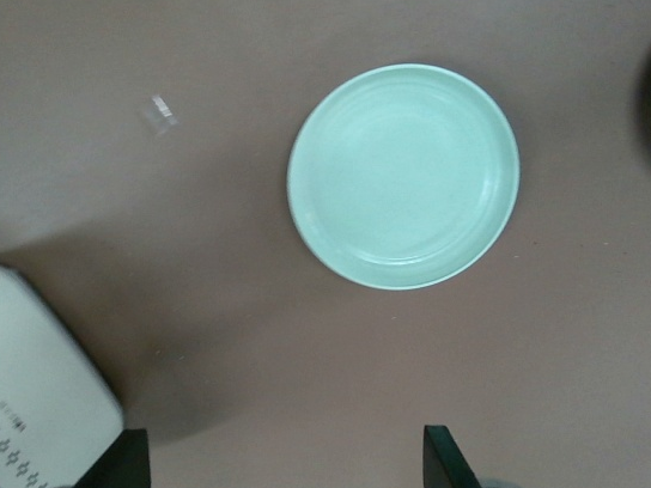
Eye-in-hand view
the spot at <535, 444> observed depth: 21 inches
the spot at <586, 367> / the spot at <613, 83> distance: 11 inches
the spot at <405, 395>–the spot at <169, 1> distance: 18 inches
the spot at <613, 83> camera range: 16 inches
